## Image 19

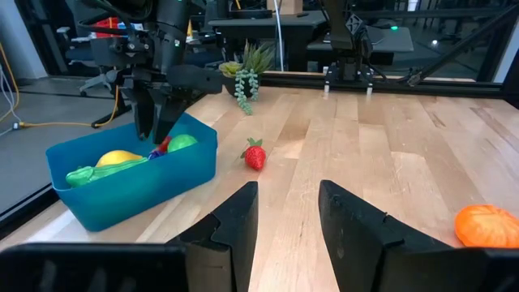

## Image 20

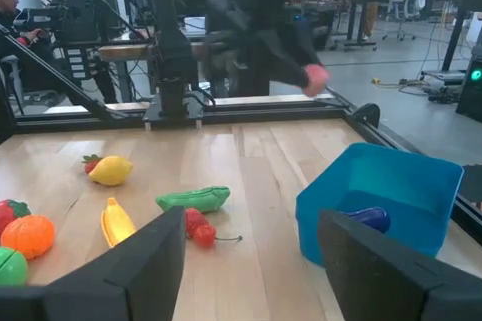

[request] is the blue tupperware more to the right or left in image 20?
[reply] right
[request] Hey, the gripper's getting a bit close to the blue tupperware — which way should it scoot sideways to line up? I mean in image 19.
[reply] left
